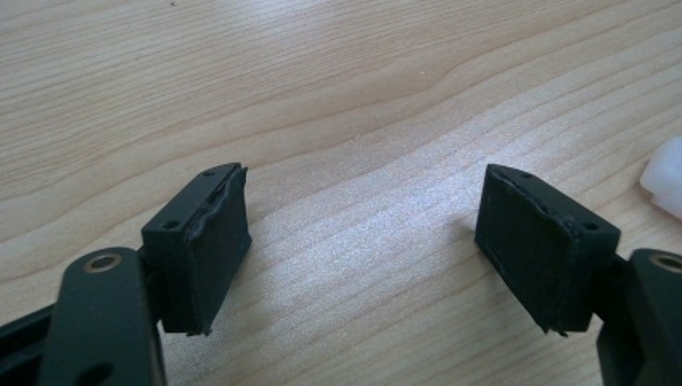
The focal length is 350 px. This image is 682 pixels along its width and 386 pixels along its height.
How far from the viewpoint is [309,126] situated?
0.407 ft

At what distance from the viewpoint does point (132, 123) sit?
124 mm

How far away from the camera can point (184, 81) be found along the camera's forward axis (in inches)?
5.21

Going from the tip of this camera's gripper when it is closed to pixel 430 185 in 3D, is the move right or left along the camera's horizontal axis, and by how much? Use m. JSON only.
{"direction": "right", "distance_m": 0.024}

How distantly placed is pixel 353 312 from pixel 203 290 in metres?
0.045

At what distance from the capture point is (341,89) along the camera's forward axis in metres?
0.131

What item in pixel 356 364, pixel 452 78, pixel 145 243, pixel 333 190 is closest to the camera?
pixel 145 243

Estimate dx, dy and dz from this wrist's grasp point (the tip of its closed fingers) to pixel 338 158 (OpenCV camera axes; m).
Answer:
(-0.006, -0.007, 0.011)

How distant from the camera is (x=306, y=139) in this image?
4.79 inches

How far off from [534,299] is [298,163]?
0.257 ft

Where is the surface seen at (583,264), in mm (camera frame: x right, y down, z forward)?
(42, 12, 60)

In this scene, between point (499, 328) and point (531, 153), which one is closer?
point (499, 328)

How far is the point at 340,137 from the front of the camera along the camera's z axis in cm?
12.2

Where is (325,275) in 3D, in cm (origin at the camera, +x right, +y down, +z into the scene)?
(-0.5, 2.4, 10.2)

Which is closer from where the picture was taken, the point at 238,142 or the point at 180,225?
the point at 180,225

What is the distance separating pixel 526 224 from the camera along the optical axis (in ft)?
0.235

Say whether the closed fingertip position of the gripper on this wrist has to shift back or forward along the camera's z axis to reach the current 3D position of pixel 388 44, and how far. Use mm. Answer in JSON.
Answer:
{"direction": "forward", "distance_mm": 34}

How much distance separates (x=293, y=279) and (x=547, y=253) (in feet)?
0.214

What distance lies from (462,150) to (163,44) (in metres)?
0.124

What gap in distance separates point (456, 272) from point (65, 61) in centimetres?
16.4

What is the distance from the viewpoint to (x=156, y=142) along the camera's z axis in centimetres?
12.0

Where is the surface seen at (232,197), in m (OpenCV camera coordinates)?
(-0.026, 0.001, 0.082)

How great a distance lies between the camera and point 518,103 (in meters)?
0.129

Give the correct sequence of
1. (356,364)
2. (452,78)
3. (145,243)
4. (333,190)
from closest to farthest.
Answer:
(145,243) → (356,364) → (333,190) → (452,78)

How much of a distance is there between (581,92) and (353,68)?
88 mm

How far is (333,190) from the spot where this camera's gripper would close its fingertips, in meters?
0.010
